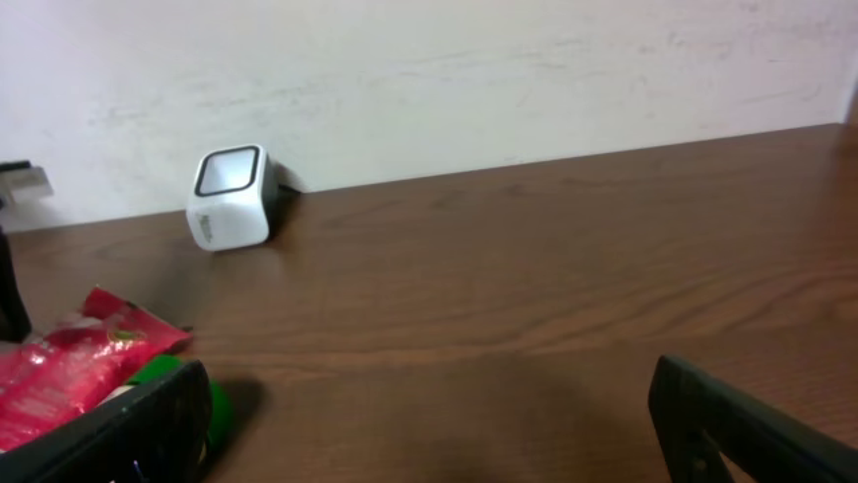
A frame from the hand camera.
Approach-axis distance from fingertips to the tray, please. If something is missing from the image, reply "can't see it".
can't see it
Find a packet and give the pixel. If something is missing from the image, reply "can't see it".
[67, 369]
